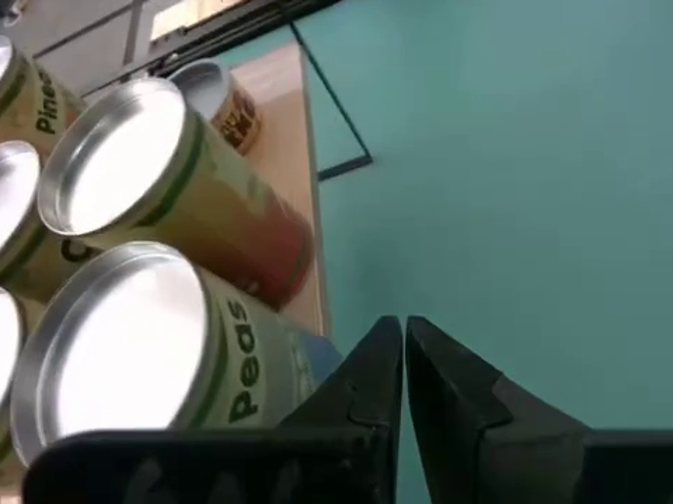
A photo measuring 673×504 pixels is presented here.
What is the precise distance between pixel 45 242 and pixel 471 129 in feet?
1.115

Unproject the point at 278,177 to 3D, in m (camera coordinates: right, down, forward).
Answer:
(-0.034, -0.044, 0.267)

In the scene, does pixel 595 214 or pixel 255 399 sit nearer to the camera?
pixel 255 399

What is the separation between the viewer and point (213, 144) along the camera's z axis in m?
0.169

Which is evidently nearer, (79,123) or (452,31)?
(79,123)

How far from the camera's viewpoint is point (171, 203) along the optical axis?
6.13 inches

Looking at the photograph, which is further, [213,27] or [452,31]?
[213,27]

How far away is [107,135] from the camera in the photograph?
0.592ft

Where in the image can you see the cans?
[119, 359]

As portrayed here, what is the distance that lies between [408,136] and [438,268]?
5.49 inches

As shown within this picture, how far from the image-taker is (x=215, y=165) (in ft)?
0.549

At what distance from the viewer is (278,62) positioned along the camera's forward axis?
31.2 cm

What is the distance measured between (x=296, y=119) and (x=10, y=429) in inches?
8.31

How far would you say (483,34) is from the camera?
0.441m

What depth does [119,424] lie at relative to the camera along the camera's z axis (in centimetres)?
12.0

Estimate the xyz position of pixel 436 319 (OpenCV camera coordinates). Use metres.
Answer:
(0.077, 0.052, 0.343)

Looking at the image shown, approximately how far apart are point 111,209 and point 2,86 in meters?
0.138

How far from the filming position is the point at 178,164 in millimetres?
154
